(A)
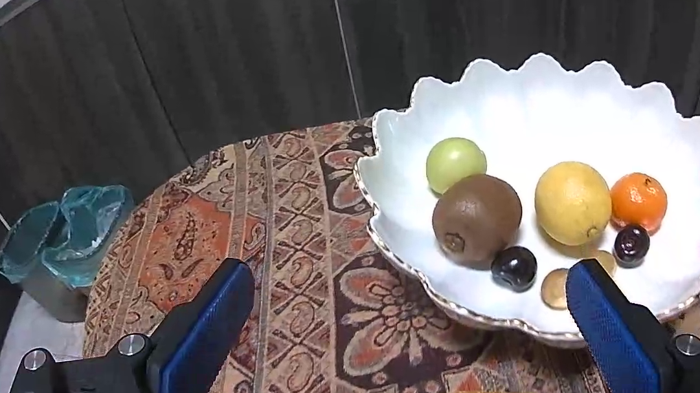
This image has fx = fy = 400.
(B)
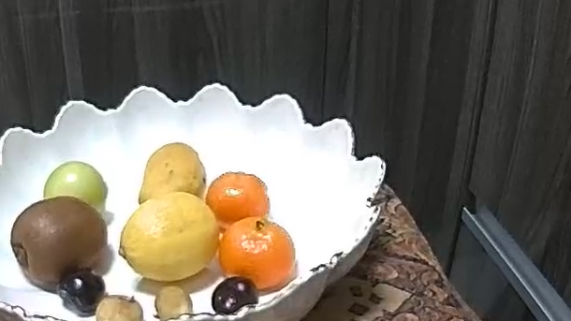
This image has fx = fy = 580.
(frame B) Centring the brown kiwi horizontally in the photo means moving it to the right.
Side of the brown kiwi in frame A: right.
